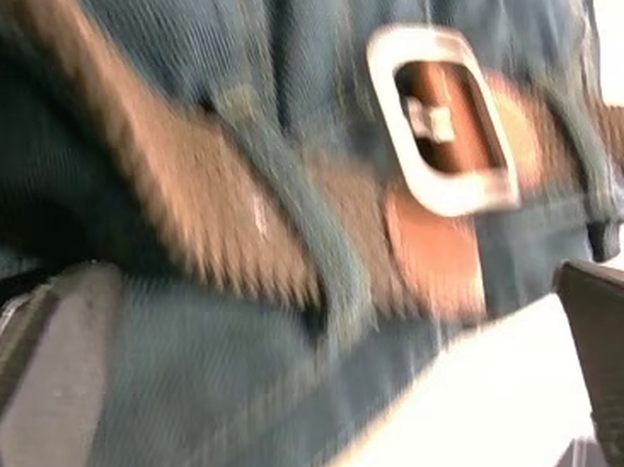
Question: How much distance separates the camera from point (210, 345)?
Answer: 0.108 metres

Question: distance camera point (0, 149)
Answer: 0.078 metres

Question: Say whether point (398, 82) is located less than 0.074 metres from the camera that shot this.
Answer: no

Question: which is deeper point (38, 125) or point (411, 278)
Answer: point (411, 278)

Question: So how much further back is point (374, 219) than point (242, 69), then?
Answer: 0.027 metres

